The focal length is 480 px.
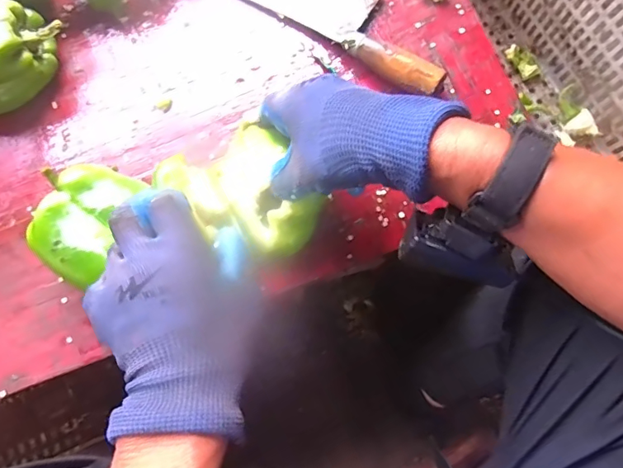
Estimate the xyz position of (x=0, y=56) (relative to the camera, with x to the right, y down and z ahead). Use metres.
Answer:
(-0.267, -0.152, 0.397)

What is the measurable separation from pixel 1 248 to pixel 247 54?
0.290 meters

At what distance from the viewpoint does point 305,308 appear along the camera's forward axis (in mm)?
768

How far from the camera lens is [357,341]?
75.8 cm

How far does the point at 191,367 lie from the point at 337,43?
0.329 metres

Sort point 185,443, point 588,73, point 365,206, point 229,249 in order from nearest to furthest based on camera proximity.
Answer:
point 185,443 < point 229,249 < point 365,206 < point 588,73

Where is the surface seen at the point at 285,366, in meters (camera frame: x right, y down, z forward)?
(-0.041, 0.207, 0.765)

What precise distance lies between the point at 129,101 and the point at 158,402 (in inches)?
12.19

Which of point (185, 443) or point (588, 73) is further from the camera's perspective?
point (588, 73)

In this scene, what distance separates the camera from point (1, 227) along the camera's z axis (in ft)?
1.419

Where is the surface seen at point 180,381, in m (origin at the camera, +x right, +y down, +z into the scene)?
(-0.071, 0.080, 0.265)

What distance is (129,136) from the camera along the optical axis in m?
0.450

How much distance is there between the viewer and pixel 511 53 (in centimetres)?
80.3

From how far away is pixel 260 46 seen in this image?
464 millimetres

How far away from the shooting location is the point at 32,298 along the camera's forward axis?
1.381ft

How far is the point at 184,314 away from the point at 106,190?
0.157 meters

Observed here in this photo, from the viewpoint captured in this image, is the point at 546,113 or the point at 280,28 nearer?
the point at 280,28

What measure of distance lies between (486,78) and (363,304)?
16.09 inches

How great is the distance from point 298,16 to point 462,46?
6.51 inches

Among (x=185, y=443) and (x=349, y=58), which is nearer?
(x=185, y=443)

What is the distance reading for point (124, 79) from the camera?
46.1 cm

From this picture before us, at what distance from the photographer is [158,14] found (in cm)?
47.3

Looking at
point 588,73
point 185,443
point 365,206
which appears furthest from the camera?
point 588,73
